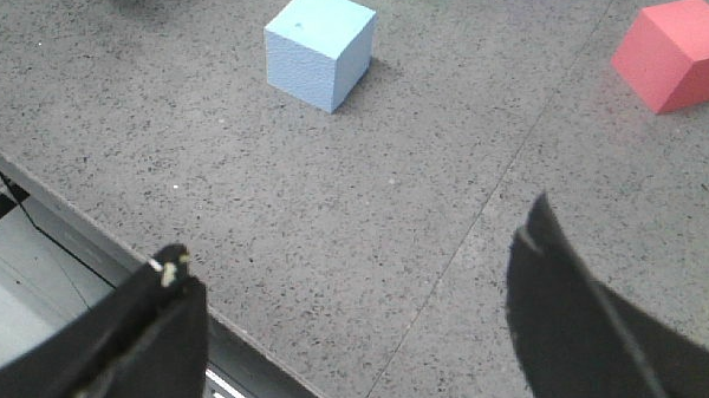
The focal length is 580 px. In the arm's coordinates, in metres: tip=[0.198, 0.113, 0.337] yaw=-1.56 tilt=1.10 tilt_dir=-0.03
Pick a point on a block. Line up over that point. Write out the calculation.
Block: at (318, 40)
Where the gripper would land: below the image
Gap right in the image ~ -0.010 m
Gap up in the image ~ 0.262 m
Image right, in the arm's axes = (cos(yaw), sin(yaw)) = (cos(-1.56), sin(-1.56)) = (0.011, -1.000)
Image up, in the arm's axes = (-sin(yaw), cos(yaw)) = (1.000, 0.011)
Move = gap right * image right + gap up * image up = -0.010 * (0.011, -1.000) + 0.262 * (1.000, 0.011) = (0.262, 0.013) m
Goal = tip + move = (0.198, 0.113) + (0.262, 0.013) = (0.460, 0.126) m
Distance to move = sqrt(0.262**2 + 0.013**2) = 0.262 m
Already lined up (within 0.02 m)? 0.262 >= 0.02, so no
